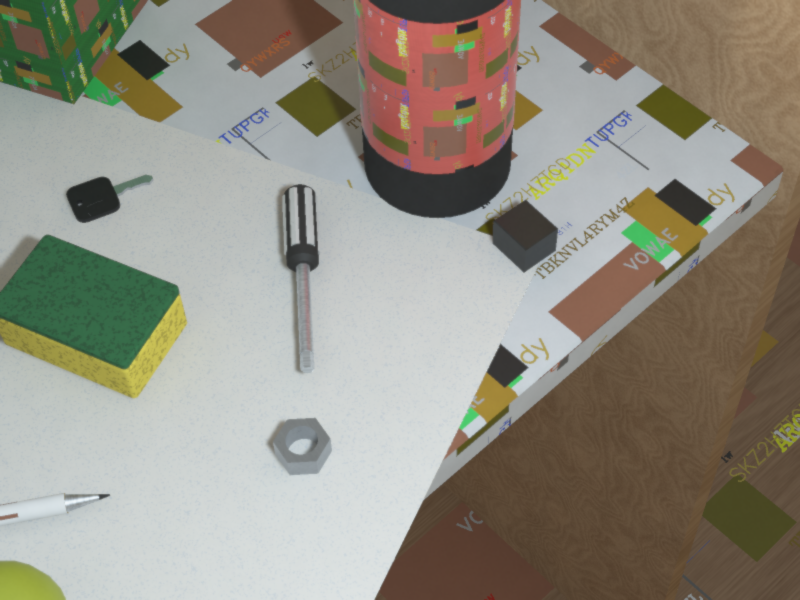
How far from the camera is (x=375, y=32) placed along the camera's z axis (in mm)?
742

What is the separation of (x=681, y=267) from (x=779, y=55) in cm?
13.0

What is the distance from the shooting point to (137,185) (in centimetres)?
86.1

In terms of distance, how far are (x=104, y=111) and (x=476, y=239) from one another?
0.816ft

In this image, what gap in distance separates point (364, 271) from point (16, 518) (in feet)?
0.764

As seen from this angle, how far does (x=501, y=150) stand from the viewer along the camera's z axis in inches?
32.47

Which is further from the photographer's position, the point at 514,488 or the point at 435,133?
the point at 514,488

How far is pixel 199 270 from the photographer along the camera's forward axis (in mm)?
828

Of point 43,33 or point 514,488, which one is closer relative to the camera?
point 43,33

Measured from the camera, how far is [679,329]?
105.9cm

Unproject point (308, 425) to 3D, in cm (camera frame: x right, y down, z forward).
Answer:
(-4.7, 6.5, 75.2)

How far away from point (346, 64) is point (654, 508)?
0.543 meters

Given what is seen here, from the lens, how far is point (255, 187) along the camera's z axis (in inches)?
33.92

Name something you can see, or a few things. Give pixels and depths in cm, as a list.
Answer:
- block [524,235]: 80.9 cm
- nut [299,432]: 75.7 cm

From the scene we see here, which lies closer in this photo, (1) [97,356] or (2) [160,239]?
(1) [97,356]

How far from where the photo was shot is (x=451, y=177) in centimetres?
81.6

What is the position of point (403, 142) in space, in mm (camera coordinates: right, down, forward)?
(2, -86, 797)

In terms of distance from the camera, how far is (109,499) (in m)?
0.746
